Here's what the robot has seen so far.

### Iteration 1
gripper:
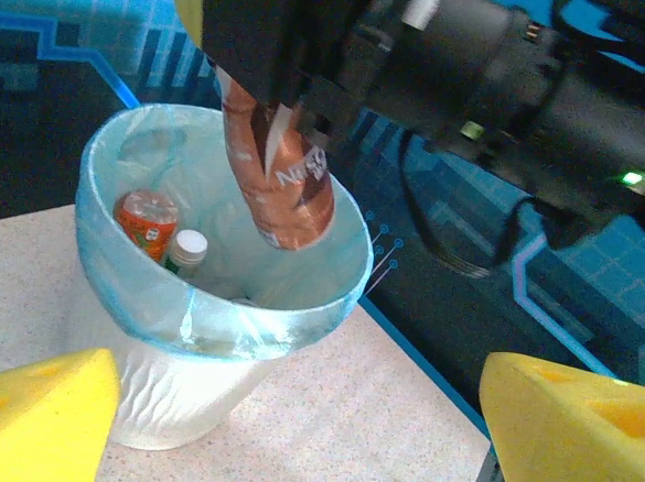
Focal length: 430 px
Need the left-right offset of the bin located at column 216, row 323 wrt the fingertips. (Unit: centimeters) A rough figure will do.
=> 5 left

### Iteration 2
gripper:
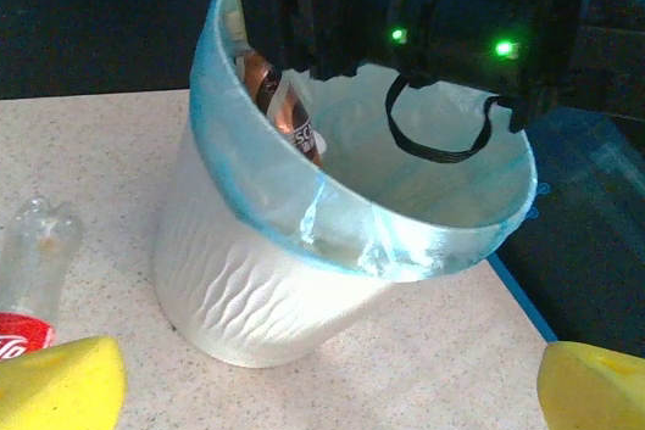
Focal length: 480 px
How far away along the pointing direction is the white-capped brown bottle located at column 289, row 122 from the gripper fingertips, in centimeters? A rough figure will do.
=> 28
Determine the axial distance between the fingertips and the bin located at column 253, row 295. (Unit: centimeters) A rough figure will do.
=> 21
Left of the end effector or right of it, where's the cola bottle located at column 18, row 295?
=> left

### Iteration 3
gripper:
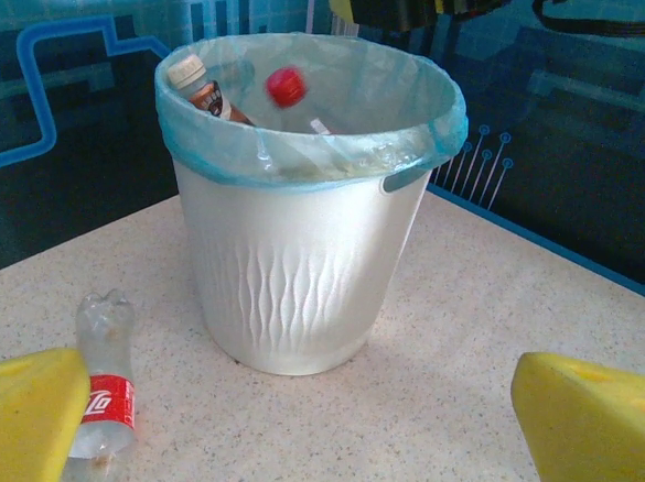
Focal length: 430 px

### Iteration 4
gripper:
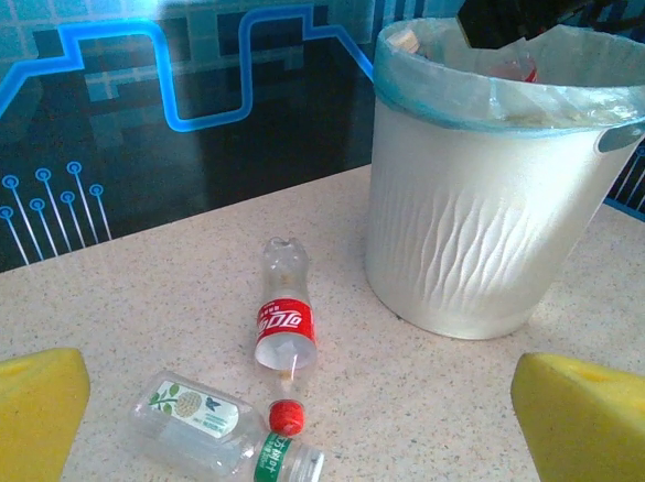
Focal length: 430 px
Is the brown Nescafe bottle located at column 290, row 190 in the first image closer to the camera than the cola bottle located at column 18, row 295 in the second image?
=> yes
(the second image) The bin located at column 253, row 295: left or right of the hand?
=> left
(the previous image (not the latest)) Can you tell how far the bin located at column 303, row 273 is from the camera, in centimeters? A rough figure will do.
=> 36
